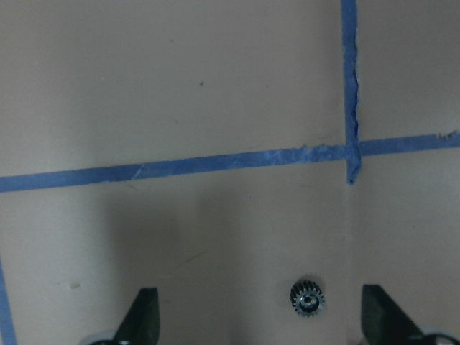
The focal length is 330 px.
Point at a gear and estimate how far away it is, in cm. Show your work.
Pixel: (307, 297)
Edges: (292, 306), (321, 290)
Apparent span = sqrt((321 - 292)^2 + (306 - 290)^2) = 33 px
True span: about 2.2 cm
Depth = focal length * true span / apparent span = 330 * 2.2 / 33 = 22.0 cm
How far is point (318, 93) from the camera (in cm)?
20.3
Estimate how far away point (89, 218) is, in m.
0.212
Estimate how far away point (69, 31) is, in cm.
19.4
